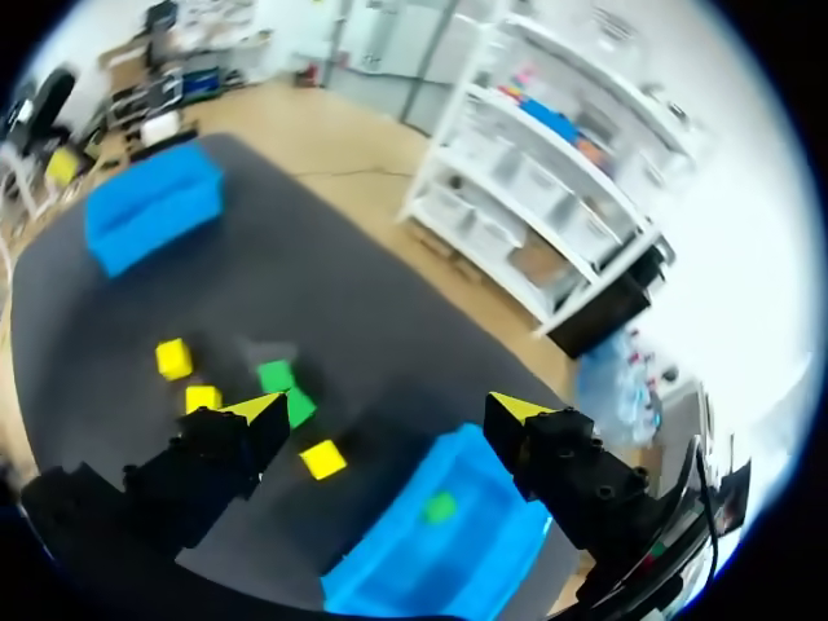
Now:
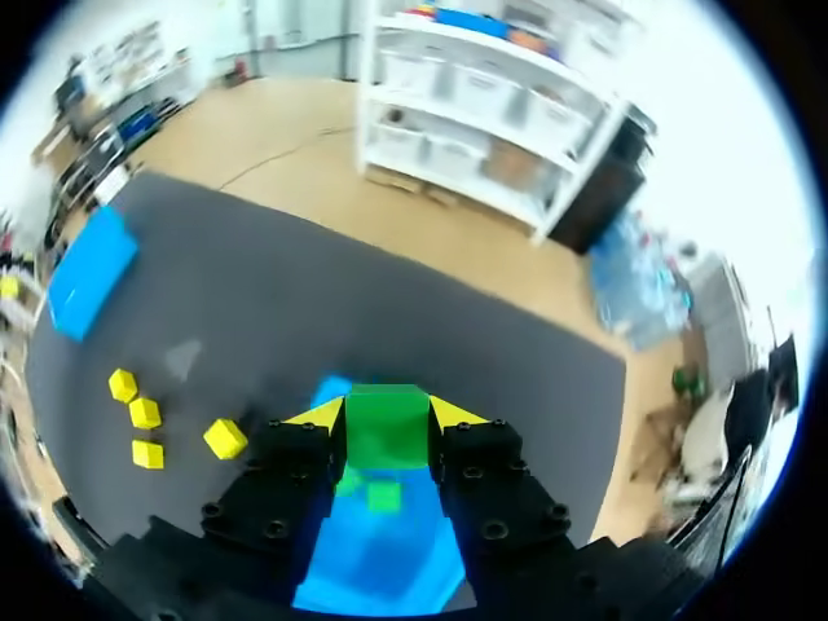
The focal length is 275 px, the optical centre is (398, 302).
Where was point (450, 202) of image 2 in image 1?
[474, 277]
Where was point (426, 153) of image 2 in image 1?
[468, 225]
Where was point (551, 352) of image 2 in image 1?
hidden
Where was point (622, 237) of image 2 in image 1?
[615, 351]
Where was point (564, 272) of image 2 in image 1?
[554, 370]
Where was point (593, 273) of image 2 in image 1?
[578, 379]
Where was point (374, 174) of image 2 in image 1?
[412, 227]
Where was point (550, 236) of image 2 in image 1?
[549, 334]
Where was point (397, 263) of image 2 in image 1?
[487, 336]
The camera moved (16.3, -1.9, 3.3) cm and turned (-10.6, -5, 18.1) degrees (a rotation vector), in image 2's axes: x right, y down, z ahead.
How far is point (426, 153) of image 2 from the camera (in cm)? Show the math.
In image 1: (468, 225)
Lens distortion: too large to triangulate
Estimated depth ~ 130.6 cm
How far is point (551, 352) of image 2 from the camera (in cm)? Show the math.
In image 1: hidden, so can't triangulate
Estimated depth ~ 30.2 cm
